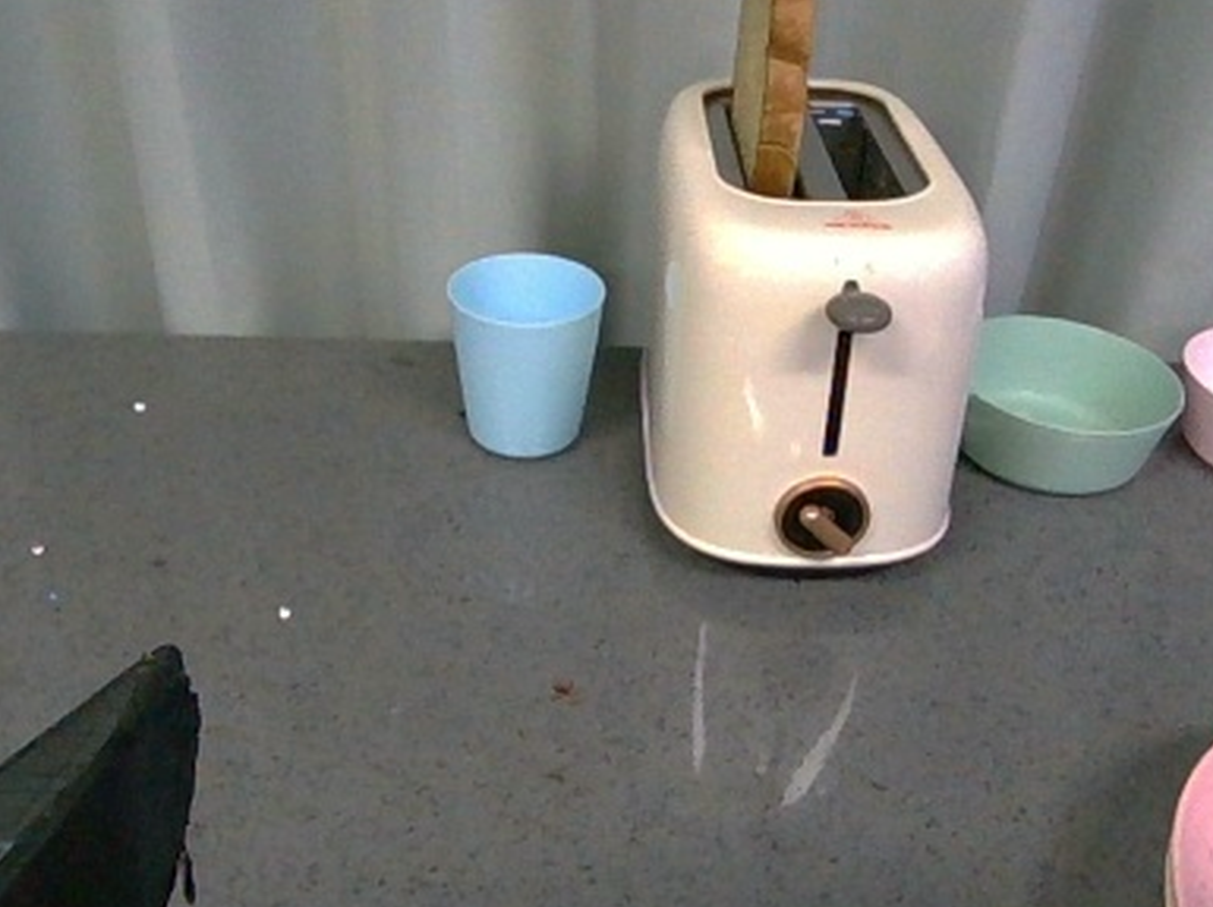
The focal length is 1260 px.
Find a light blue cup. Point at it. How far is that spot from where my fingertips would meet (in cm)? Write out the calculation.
Where the fingertips would meet: pixel (707, 695), depth: about 10.2 cm
Light blue cup: pixel (524, 357), depth: about 60.7 cm
Forward = object depth - fingertip depth = 60.7 - 10.2 = 50.5 cm
Right of the fingertips: about -4.4 cm
Down from the fingertips: about -5.7 cm
Distance = sqrt(forward^2 + right^2 + down^2) = sqrt(50.5^2 + (-4.4)^2 + (-5.7)^2) = 51.0 cm
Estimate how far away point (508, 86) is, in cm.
67.3
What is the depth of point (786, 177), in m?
0.541
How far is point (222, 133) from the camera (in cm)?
68.6
